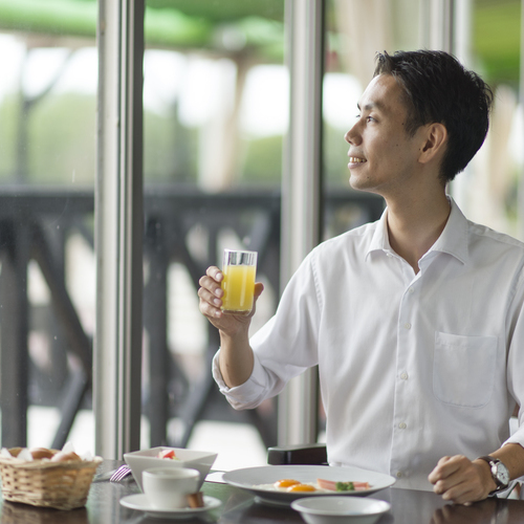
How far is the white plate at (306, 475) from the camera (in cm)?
359.8
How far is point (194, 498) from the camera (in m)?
3.44
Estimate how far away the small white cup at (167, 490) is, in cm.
342.8
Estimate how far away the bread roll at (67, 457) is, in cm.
349.8
